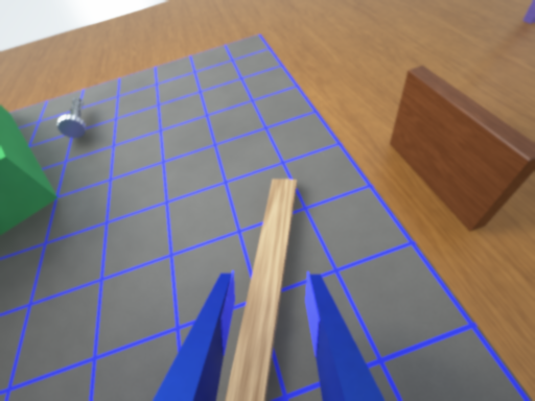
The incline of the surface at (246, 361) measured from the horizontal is 0°.
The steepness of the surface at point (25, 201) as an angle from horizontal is 90°.
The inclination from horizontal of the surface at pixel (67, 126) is 90°.
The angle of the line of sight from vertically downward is 38°.
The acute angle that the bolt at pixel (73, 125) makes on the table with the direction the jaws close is 72°.
